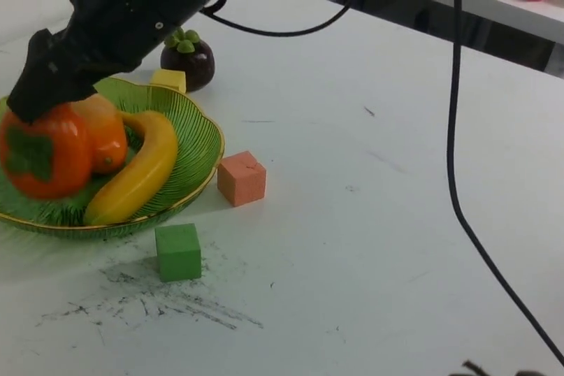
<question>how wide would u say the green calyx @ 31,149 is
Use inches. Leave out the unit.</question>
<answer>1.6</answer>
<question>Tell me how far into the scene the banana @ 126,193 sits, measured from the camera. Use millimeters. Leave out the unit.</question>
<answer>553</answer>
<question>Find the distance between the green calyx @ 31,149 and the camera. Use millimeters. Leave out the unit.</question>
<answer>552</answer>
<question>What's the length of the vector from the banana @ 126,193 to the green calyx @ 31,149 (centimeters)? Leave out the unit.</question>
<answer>9.1</answer>
